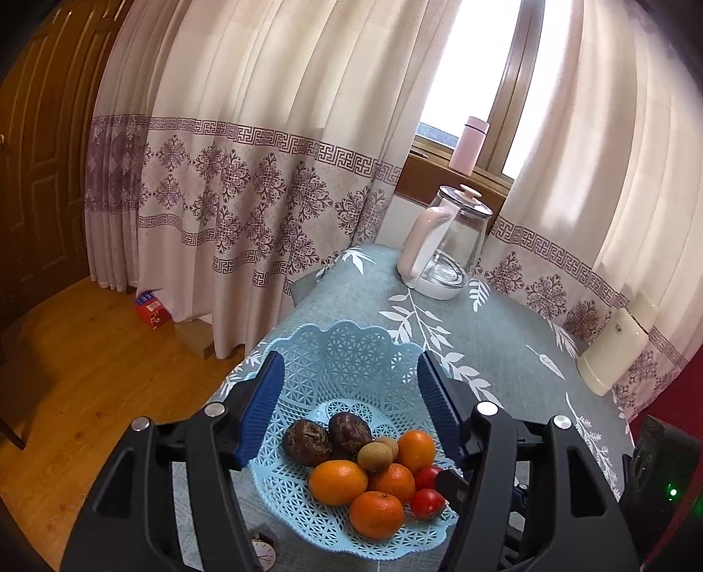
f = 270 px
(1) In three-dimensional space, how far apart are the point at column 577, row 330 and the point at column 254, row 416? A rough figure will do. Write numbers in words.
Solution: Thirty-six inches.
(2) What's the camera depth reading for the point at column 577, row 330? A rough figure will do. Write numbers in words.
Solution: Twenty-four inches.
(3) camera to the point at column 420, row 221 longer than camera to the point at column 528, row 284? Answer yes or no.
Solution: No.
